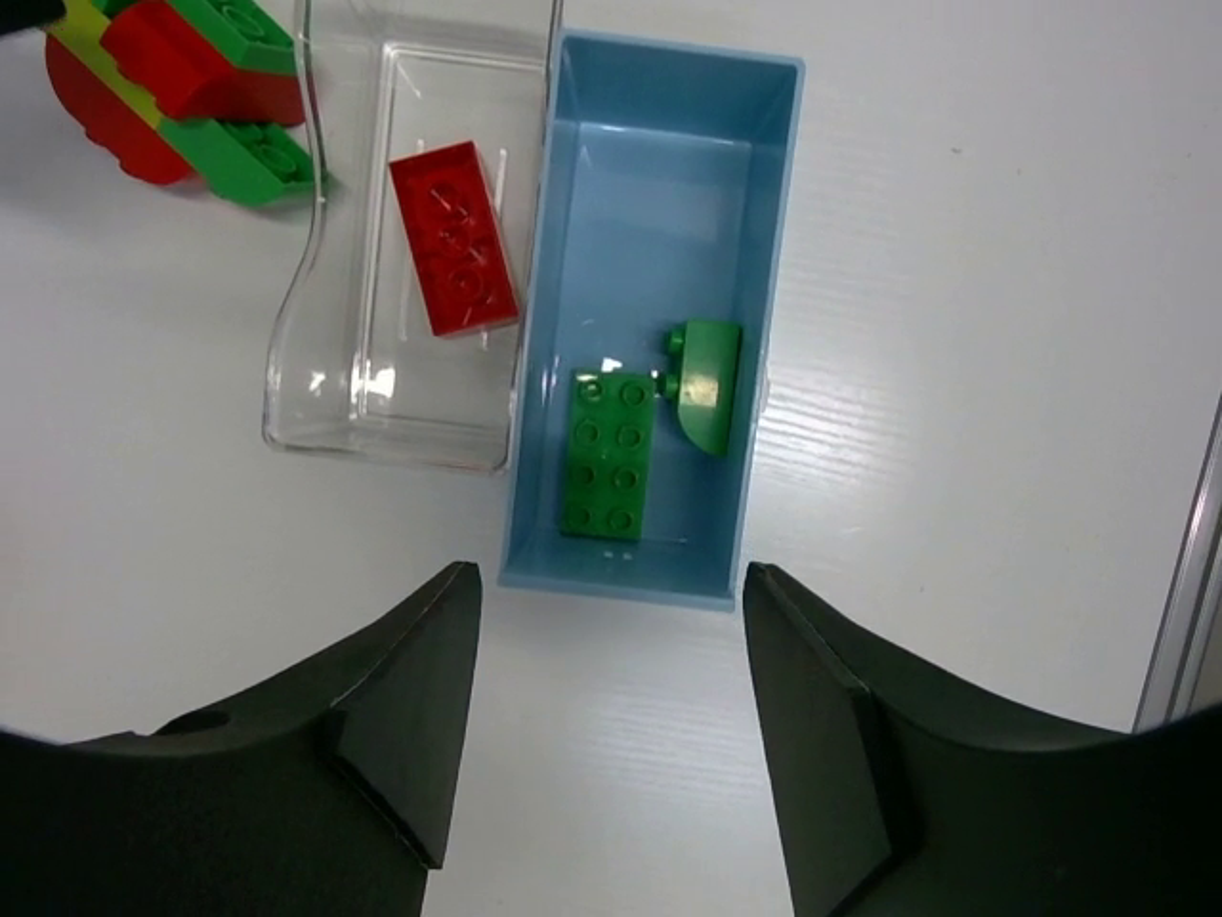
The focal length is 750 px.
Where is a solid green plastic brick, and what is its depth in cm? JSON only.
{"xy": [613, 409], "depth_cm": 28.6}
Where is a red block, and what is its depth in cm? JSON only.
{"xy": [440, 182], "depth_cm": 26.7}
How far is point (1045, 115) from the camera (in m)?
0.29
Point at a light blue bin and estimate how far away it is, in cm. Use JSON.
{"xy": [669, 153], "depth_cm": 28.7}
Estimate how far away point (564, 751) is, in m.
0.31
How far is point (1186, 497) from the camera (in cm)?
30.5
